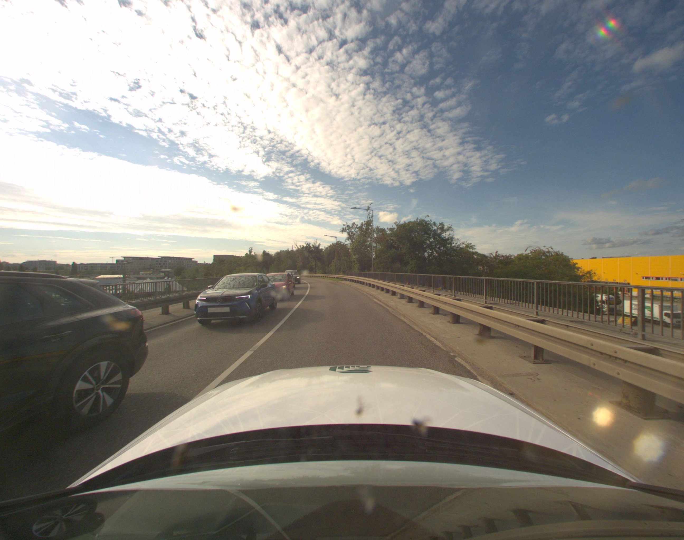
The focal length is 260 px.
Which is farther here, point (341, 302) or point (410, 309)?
point (341, 302)

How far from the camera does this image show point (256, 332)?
21.1ft

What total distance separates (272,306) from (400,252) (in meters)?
26.2

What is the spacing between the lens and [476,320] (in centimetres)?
482

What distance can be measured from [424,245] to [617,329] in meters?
25.9

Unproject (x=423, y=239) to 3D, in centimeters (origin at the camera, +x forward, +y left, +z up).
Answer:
(3051, -911, 347)

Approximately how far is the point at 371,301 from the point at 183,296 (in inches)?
301

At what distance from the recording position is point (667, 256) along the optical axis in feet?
262

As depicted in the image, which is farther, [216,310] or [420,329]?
[216,310]

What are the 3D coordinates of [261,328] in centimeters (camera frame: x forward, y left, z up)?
(690, 231, -159)

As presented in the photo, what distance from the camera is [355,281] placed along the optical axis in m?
26.2

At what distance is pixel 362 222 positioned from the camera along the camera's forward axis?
3797 centimetres

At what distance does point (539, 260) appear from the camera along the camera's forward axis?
106 ft

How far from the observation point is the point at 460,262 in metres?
30.6

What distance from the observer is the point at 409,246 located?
30612 mm

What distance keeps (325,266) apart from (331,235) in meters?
18.1

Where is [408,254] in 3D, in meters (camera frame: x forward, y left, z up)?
(30.40, -7.30, 1.60)

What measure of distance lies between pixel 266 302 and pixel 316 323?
2.59 m

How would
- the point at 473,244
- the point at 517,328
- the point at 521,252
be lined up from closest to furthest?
the point at 517,328, the point at 521,252, the point at 473,244

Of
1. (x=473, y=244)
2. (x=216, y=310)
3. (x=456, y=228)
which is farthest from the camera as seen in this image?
(x=473, y=244)

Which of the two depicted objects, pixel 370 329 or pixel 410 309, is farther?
pixel 410 309

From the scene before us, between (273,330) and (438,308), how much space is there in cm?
479

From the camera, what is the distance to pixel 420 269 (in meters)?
30.8
